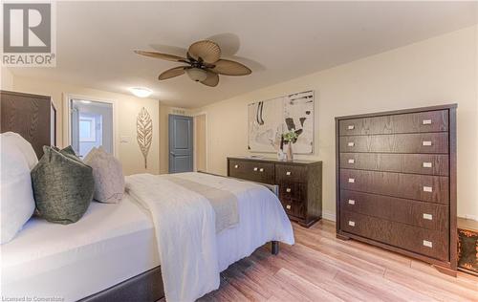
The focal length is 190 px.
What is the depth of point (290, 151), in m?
3.107
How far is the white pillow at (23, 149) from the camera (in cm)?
124.5
